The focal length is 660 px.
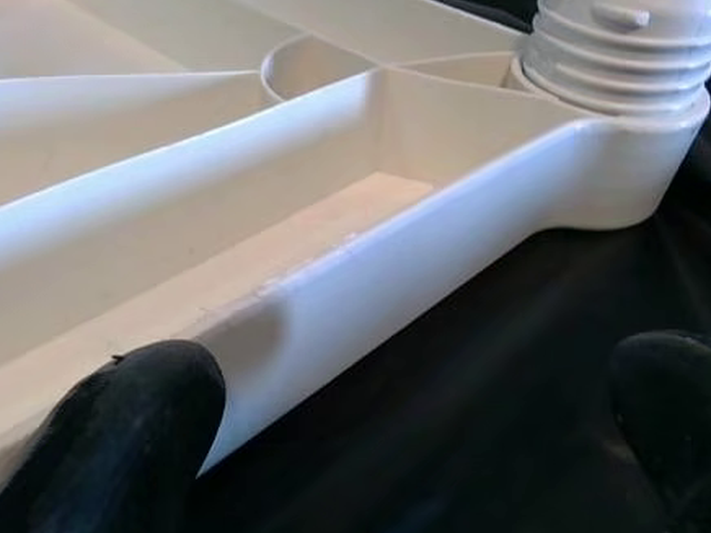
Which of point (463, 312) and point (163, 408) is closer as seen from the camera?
point (163, 408)

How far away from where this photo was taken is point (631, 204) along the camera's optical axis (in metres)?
0.205

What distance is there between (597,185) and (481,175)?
63 millimetres

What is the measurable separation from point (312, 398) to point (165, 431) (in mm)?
84

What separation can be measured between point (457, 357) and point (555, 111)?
0.078 meters

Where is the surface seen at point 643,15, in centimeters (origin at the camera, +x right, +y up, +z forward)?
(7.7, 6.7, 17.9)

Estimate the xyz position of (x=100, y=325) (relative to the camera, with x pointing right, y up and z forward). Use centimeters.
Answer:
(-6.5, -1.5, 17.0)

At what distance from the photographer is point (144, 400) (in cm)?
7.6

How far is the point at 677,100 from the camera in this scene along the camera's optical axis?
19.0 cm

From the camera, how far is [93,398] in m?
0.074

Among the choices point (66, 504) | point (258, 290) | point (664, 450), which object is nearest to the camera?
point (66, 504)

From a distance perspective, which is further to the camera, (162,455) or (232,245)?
(232,245)

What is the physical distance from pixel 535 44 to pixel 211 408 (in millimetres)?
160

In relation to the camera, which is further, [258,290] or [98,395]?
[258,290]

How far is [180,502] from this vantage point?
83 millimetres

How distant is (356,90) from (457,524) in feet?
0.428

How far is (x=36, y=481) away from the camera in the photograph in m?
0.061

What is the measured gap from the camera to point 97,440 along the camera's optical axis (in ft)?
0.218

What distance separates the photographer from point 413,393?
6.31 inches

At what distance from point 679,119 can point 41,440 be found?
0.612 ft

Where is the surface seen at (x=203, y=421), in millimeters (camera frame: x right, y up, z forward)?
(-21, -21, 89)

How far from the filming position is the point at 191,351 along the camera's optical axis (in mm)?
97

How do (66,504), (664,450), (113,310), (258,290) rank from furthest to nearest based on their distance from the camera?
(113,310)
(258,290)
(664,450)
(66,504)
